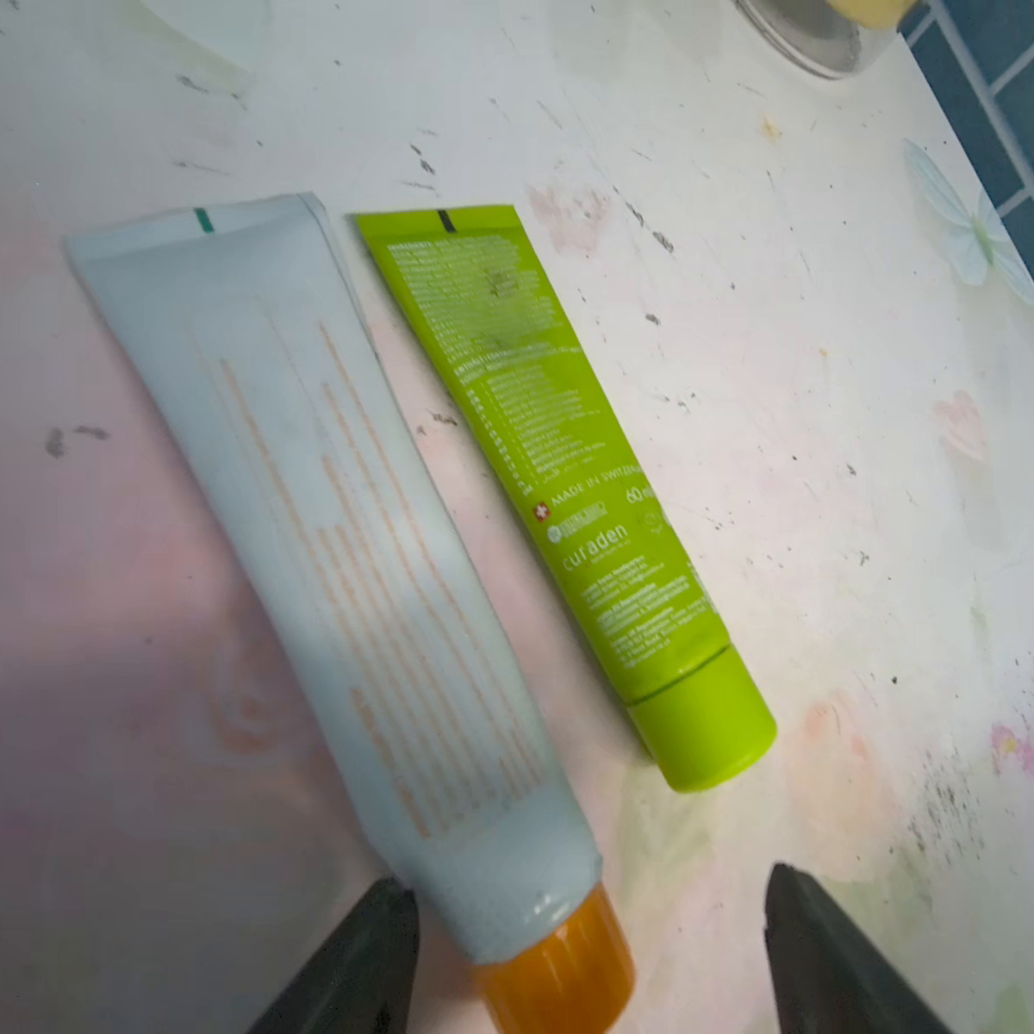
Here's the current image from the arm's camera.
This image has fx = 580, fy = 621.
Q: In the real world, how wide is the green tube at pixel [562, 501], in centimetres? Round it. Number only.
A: 3
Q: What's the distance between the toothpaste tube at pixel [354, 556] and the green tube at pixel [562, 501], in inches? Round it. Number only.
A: 2
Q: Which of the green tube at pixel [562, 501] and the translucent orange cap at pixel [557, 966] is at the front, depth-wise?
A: translucent orange cap
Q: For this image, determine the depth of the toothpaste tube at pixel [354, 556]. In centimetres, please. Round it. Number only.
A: 11
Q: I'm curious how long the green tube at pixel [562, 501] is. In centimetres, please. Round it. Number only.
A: 15
